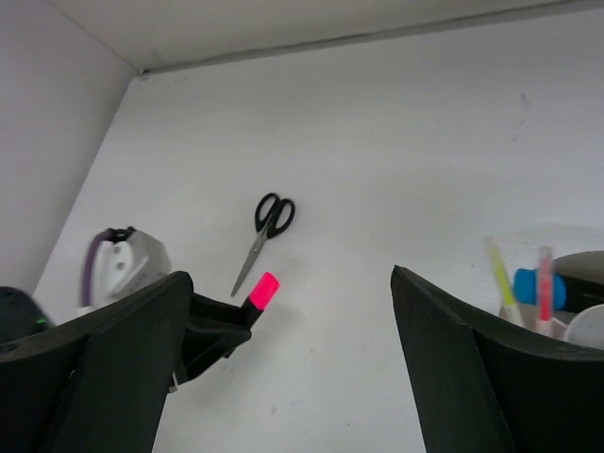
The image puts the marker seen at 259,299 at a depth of 37.9 cm.
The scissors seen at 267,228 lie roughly 37.9 cm from the fingertips.
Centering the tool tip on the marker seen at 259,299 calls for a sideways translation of 4.0 cm left.
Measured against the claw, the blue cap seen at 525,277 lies right.
